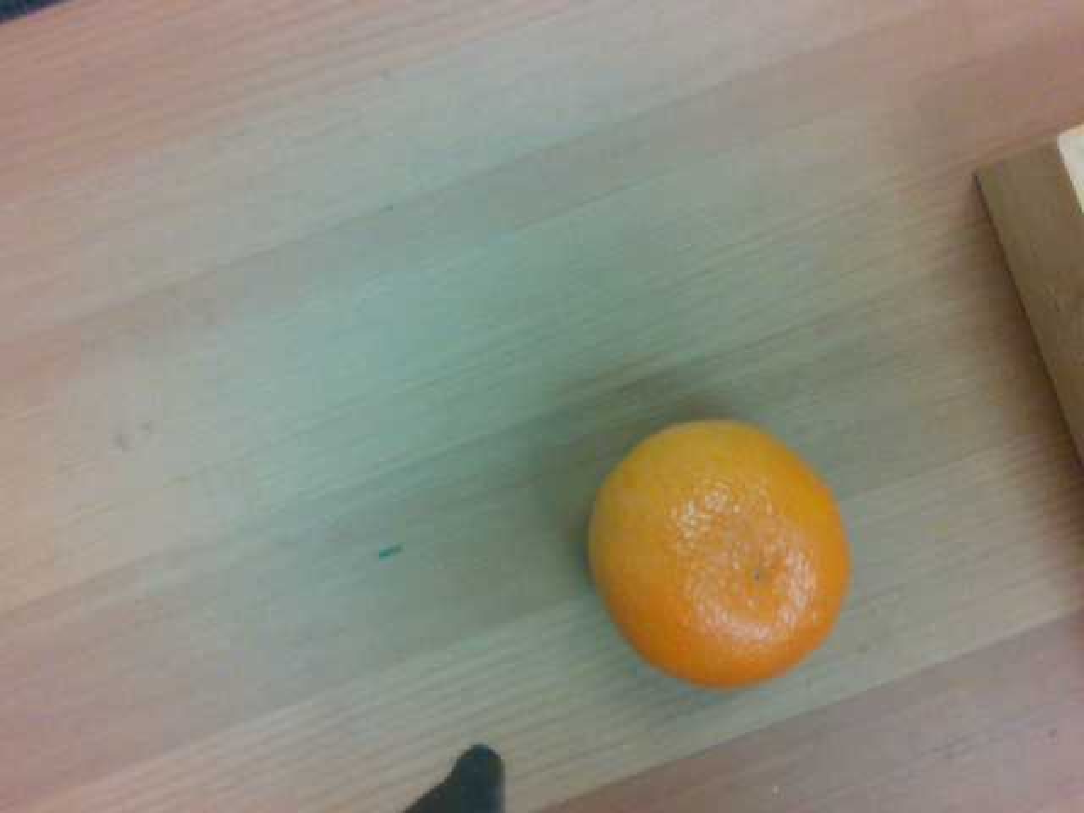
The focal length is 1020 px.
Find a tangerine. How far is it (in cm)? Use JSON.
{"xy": [720, 553], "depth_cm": 19.1}
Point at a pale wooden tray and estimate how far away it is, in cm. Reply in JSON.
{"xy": [1037, 273], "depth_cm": 22.1}
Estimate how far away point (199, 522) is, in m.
0.227
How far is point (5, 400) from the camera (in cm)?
22.5
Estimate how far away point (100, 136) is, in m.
0.224
